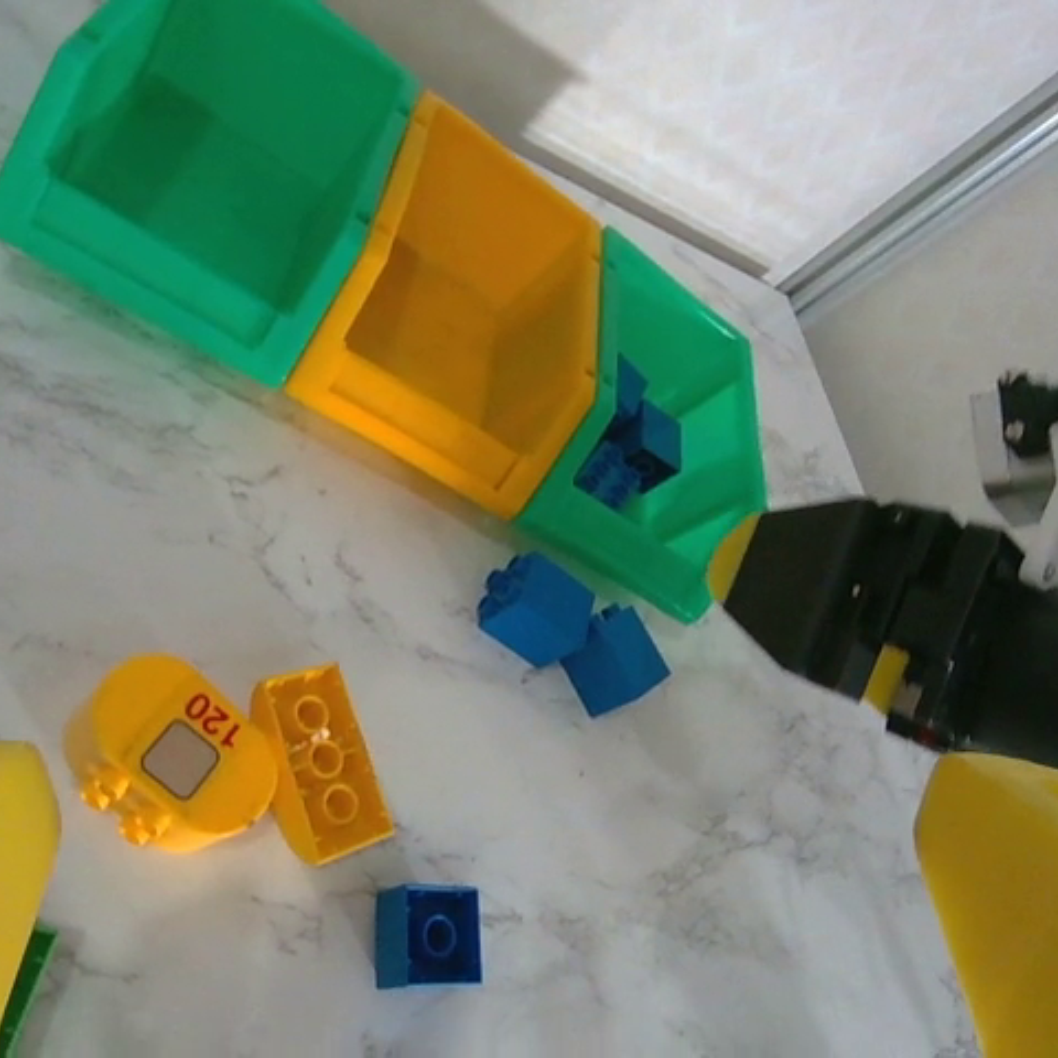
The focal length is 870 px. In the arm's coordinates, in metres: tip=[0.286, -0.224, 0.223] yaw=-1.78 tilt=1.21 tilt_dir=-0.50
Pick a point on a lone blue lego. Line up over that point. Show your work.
Lone blue lego: at (428, 935)
Spot straight below the gripper: (16, 971)
Gap right in the image ≈ 0.124 m
Gap up in the image ≈ 0.021 m
Image right, in the arm's axes = (cos(yaw), sin(yaw)) = (cos(-1.78), sin(-1.78)) = (-0.208, -0.978)
Image up, in the arm's axes = (-sin(yaw), cos(yaw)) = (0.978, -0.208)
Move = gap right · image right + gap up · image up = 0.124 · (-0.208, -0.978) + 0.021 · (0.978, -0.208) = (-0.005, -0.126) m
Goal = tip + move = (0.286, -0.224) + (-0.005, -0.126) = (0.281, -0.350) m
Distance to move = √((-0.005)² + (-0.126)²) = 0.126 m
Lined up before the move (within 0.02 m)? 0.126 ≥ 0.02, so no
